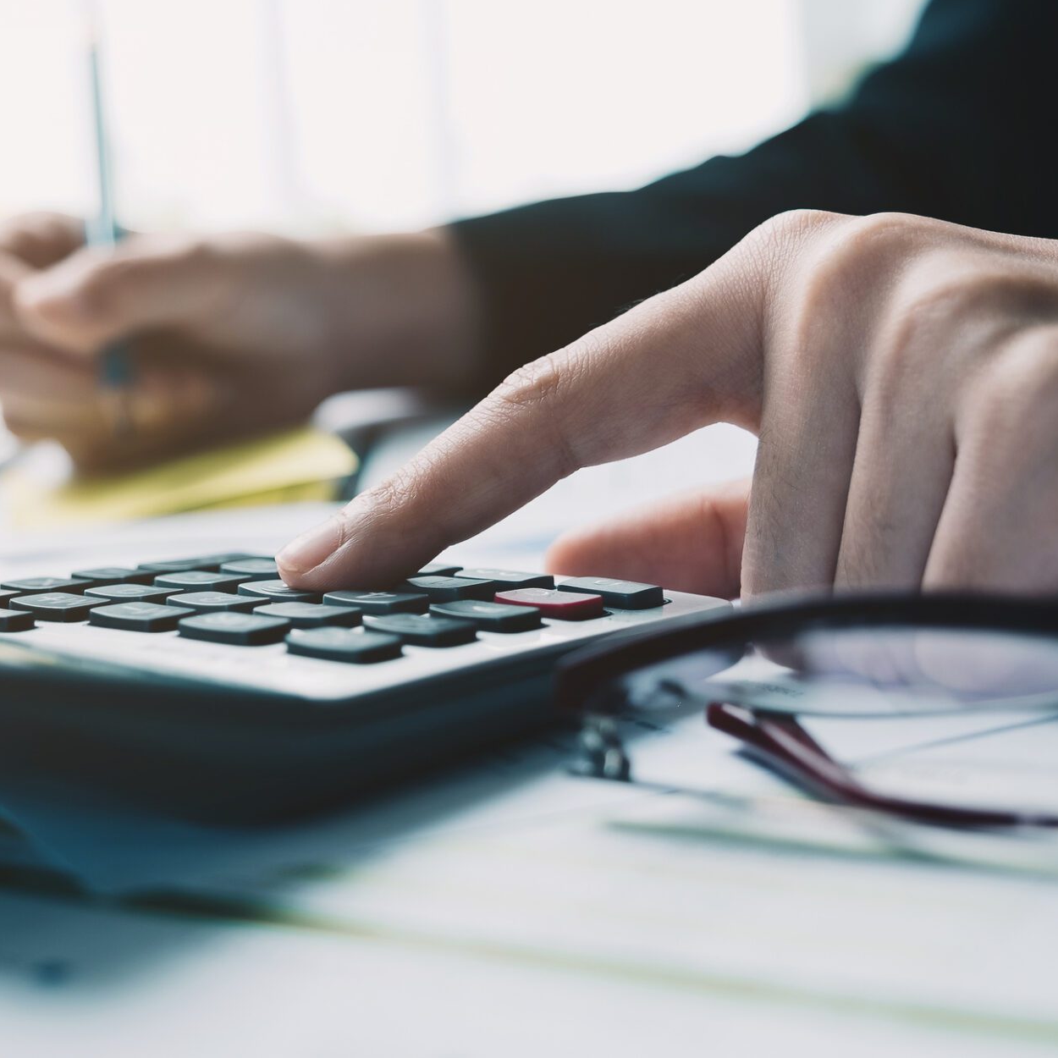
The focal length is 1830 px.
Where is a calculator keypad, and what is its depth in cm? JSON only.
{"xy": [288, 622], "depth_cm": 26.2}
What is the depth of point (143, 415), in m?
0.595
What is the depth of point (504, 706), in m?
0.252
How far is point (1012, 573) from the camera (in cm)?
25.0
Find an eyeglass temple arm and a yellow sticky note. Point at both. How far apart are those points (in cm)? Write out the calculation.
Eyeglass temple arm: pixel (839, 781), depth ~ 23.1 cm
Yellow sticky note: pixel (194, 483), depth ~ 49.7 cm
Difference across the image ~ 10.5 cm
Depth difference = 49.7 - 23.1 = 26.6 cm
Distance = sqrt(difference across the image**2 + depth difference**2) = sqrt(10.5**2 + 26.6**2) = 28.6 cm
